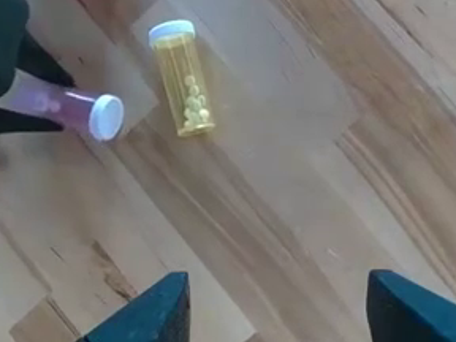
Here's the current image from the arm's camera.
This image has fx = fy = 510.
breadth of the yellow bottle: 24 mm
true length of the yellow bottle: 67 mm
